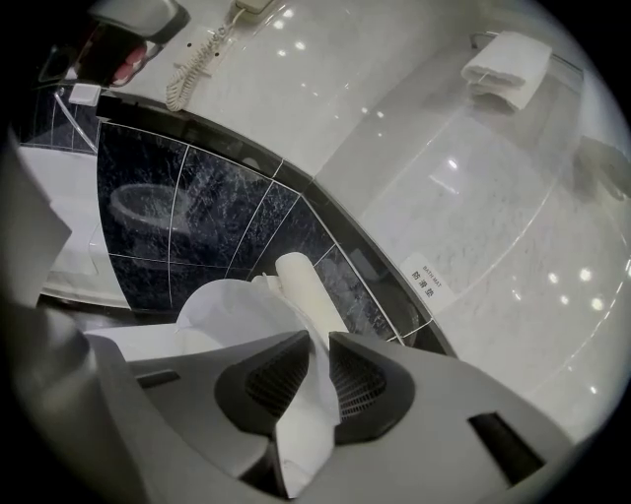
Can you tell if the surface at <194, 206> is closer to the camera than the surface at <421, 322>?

no

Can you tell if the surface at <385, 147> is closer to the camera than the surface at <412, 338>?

no

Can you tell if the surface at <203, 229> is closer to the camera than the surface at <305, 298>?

no

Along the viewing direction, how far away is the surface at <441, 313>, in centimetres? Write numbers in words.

nineteen centimetres

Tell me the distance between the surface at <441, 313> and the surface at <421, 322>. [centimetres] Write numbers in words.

four centimetres

